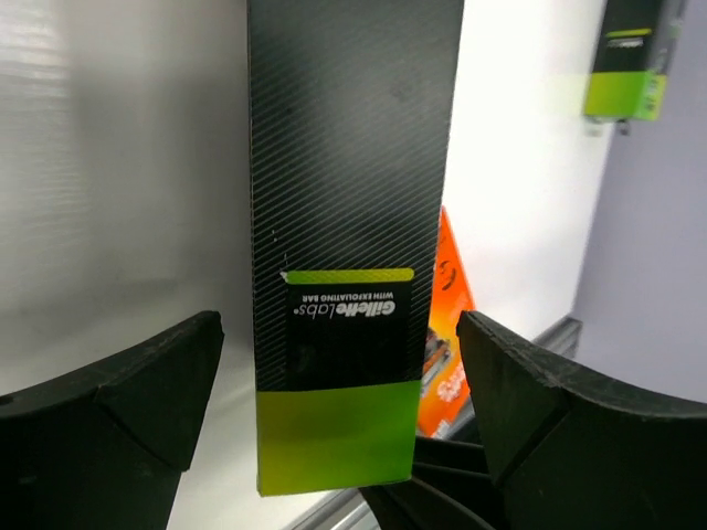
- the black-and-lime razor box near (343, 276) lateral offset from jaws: 2 mm right
